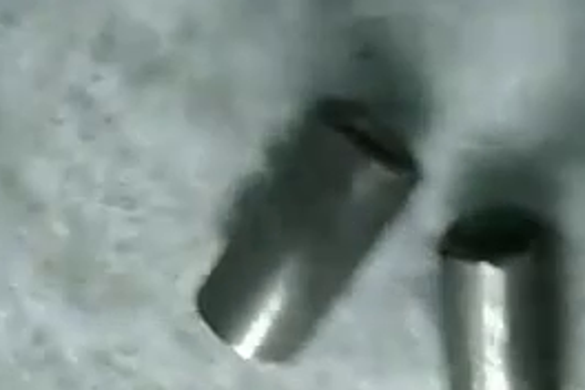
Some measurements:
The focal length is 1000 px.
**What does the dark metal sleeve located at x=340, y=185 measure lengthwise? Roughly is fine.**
Roughly 4 cm.

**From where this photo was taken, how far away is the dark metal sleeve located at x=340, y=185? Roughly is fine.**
Its depth is about 13 cm.

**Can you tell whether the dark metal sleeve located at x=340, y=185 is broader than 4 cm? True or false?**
False

